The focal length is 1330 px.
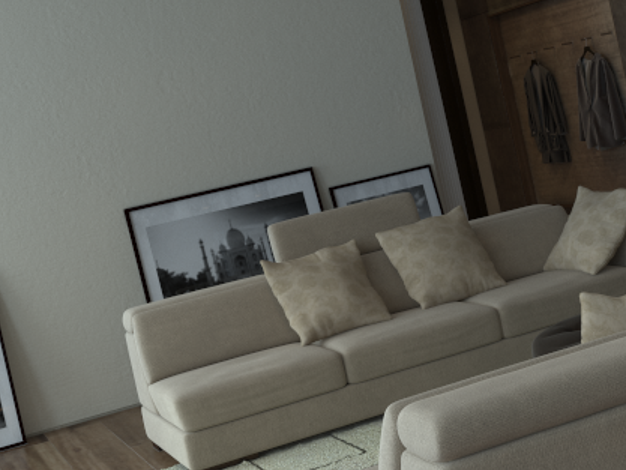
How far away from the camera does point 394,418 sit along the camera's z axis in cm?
323

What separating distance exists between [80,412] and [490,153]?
5201mm

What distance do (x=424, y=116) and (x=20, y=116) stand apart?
251 cm

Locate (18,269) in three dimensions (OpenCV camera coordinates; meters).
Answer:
(-1.66, 0.19, 7.76)

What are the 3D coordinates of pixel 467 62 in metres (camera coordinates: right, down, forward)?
(1.38, -1.54, 11.79)

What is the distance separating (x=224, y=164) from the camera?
811 cm

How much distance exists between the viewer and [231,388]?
5864 millimetres

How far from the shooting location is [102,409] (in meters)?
7.91

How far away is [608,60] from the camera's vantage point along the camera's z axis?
978 centimetres

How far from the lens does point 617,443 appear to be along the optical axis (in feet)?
10.2

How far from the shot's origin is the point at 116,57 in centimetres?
790

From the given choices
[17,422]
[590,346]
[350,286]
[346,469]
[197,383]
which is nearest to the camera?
[590,346]

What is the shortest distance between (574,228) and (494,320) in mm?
782

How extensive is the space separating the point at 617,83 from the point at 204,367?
4.72 meters

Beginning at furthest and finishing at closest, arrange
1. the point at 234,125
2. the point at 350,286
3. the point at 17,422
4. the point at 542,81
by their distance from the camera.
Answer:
the point at 542,81, the point at 234,125, the point at 17,422, the point at 350,286

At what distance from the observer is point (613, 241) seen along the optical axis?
21.3 ft

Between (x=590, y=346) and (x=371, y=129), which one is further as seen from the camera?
(x=371, y=129)

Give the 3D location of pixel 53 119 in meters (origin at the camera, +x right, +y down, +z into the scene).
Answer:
(-1.50, -0.67, 7.80)

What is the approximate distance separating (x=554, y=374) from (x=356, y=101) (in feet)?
17.7

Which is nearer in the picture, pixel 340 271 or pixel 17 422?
pixel 340 271

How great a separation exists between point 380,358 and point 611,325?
102 inches

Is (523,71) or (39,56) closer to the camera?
(39,56)

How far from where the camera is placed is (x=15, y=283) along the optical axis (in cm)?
775
